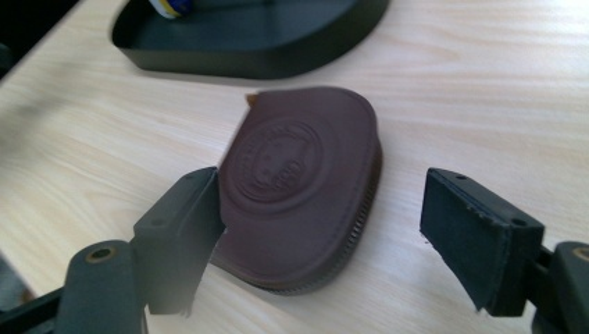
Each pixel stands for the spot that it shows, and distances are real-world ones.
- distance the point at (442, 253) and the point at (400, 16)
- approx. 0.183 meters
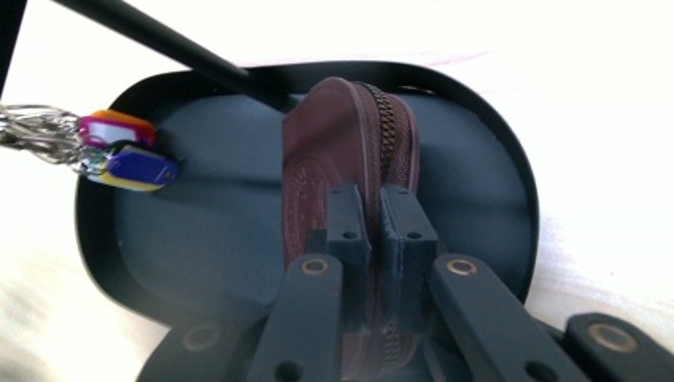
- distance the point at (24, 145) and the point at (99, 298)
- approx. 0.143 meters
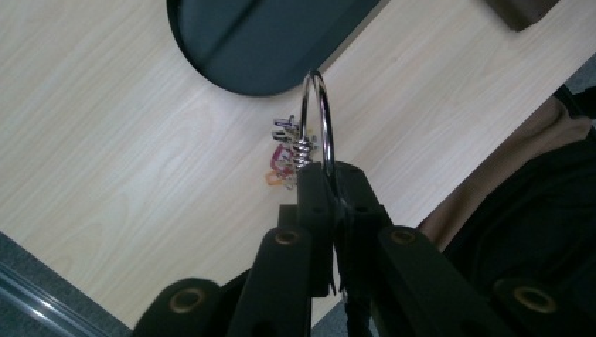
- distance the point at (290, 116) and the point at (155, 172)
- approx. 0.150 meters
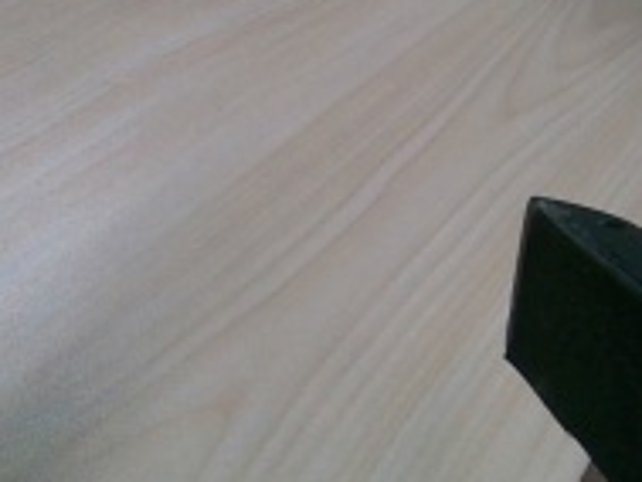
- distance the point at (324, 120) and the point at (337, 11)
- approx. 0.048 meters
